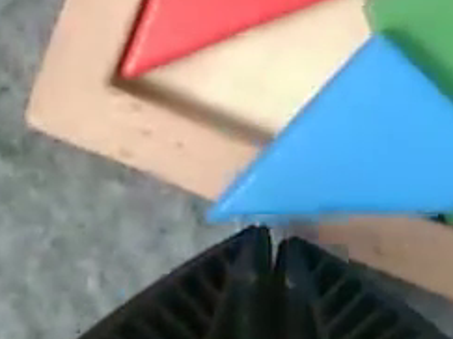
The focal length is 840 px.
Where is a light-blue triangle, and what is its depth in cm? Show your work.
Pixel: (379, 159)
Edge pixels: (372, 38), (380, 213)
Size in the image = √((380 − 372)² + (213 − 38)²) = 175 px
Actual size ≈ 2.5 cm
Depth = focal length × actual size ÷ size in the image = 840 × 2.5 ÷ 175 = 12.0 cm
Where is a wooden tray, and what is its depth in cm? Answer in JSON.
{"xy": [90, 79], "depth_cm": 11.9}
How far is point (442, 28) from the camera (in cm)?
11.9
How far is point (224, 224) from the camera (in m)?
0.133
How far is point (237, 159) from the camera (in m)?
0.122
